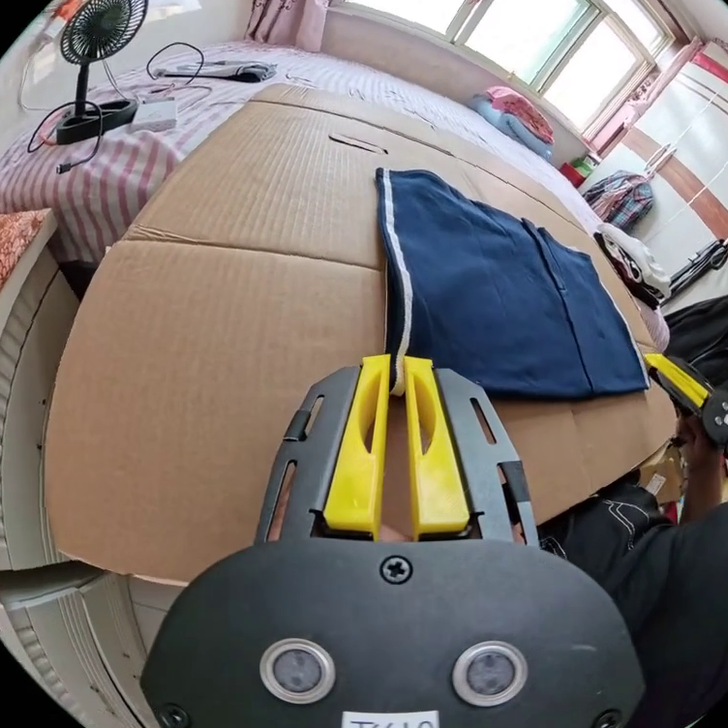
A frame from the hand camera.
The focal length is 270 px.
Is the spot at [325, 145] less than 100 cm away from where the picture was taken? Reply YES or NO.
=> YES.
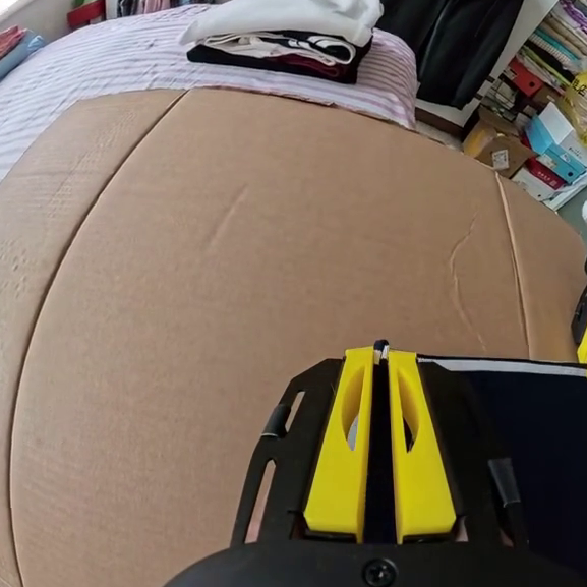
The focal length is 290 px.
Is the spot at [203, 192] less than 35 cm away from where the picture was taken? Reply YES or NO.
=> NO.
